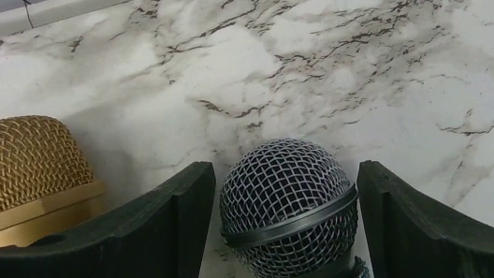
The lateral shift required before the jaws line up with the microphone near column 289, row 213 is 0.002 m right.
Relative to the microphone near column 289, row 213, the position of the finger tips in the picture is higher.
